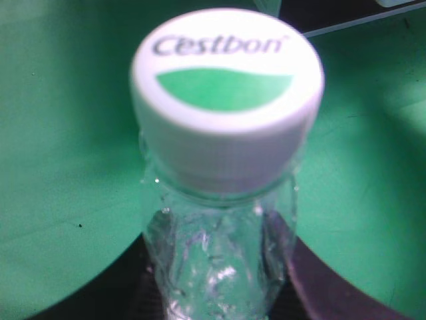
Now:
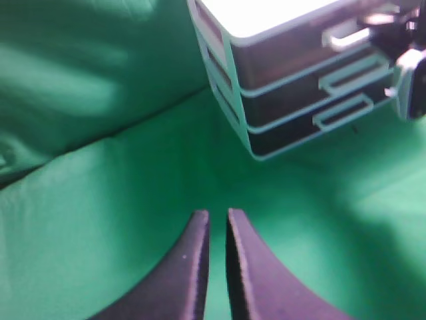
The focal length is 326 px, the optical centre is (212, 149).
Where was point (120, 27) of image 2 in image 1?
out of view
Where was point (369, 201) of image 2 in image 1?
[419, 106]
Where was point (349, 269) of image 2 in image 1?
[387, 181]
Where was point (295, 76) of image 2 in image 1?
out of view
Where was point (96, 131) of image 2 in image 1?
out of view
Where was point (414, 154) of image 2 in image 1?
out of view
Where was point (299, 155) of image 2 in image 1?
[334, 43]
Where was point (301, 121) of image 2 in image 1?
out of view
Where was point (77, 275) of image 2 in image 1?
[10, 144]
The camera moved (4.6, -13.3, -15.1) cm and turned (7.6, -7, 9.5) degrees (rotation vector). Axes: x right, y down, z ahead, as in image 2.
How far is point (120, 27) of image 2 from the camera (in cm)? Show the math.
In image 1: out of view, so can't triangulate
Depth ≈ 57.3 cm
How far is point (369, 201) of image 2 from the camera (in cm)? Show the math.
In image 1: (419, 106)
Lens distortion: small
Without the rotation = (419, 106) rotated by (-7.6, 7, -9.5) degrees = (468, 108)
Shift in x = 468 − 369 = 99 px
Pixels from centre = 468 − 212 = 256 px
Depth = (focal length × move right − pixels from centre × move ahead) / shift = (326 × 4.6 − 256 × (-15.1)) / 99 = (1499.6 − (-3865.6)) / 99 = 5365.2 / 99 = 54.2 cm
